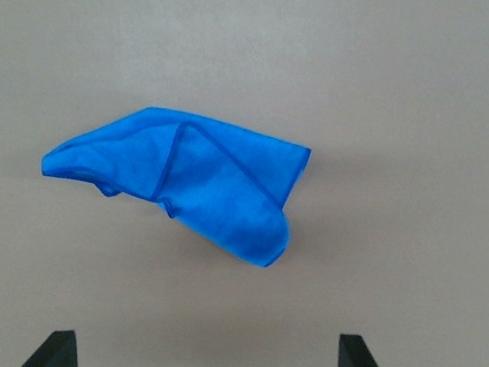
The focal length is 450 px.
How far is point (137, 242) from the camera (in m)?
0.526
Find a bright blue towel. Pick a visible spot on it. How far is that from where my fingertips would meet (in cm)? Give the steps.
Where the fingertips would meet: at (211, 343), depth ≈ 16.4 cm
Bright blue towel: at (223, 178), depth ≈ 50.6 cm
Ahead = object depth - fingertip depth = 50.6 - 16.4 = 34.2 cm
Right of the fingertips ≈ -0.9 cm
Down from the fingertips ≈ -6.2 cm
Total distance = sqrt(ahead^2 + right^2 + down^2) = sqrt(34.2^2 + (-0.9)^2 + (-6.2)^2) = 34.8 cm
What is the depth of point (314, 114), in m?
0.500
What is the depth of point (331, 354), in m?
0.556
